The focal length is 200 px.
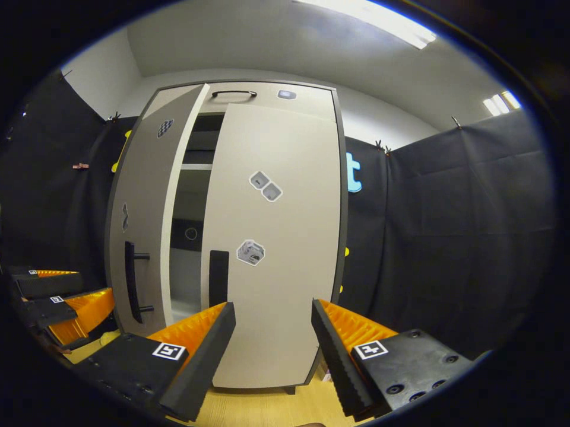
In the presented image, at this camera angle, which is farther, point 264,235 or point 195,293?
point 195,293

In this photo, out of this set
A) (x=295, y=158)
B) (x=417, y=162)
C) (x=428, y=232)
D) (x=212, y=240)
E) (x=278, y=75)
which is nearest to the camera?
(x=212, y=240)

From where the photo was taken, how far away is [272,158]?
1.115ft

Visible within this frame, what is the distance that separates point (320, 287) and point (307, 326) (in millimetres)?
99

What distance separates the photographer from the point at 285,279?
1.048 ft

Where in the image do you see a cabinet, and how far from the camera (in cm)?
[275,237], 32.3 cm

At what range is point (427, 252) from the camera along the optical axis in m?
0.80

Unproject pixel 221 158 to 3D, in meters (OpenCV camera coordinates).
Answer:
(-0.111, -0.113, 0.311)

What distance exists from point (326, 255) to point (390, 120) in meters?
2.42

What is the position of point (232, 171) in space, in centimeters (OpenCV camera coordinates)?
(-9.0, -8.3, 31.5)

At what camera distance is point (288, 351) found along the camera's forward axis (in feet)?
0.99

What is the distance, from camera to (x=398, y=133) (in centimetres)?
183.9

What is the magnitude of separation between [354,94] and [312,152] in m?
2.29

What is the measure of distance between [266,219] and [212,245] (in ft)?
0.34

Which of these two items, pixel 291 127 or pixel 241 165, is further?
pixel 291 127

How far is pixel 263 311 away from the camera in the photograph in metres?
0.30

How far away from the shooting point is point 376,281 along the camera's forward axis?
1.08 meters

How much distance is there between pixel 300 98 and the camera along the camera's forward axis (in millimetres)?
405
